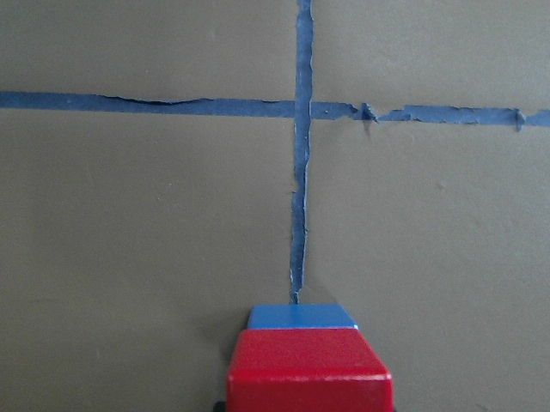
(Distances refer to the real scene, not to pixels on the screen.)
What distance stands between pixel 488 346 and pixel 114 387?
0.21m

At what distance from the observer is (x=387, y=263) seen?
227 mm

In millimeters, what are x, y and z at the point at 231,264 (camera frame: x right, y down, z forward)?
(-25, 32, 225)

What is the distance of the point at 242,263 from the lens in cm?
22.6

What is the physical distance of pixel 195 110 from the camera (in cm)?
23.0

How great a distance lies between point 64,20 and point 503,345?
313 mm

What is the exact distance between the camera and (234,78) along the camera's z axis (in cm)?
23.1

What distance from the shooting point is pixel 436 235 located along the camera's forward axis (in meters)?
0.23

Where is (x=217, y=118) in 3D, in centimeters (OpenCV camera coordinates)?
(-3.3, -5.2, 23.0)

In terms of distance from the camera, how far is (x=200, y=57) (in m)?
0.23

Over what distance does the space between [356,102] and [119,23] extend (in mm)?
145

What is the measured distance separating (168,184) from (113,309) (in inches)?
3.00

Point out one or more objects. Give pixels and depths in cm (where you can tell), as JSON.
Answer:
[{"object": "red block", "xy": [308, 369], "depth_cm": 14.0}, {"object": "blue block", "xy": [301, 316]}]

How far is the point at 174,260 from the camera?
0.23 metres

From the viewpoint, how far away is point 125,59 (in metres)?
0.23
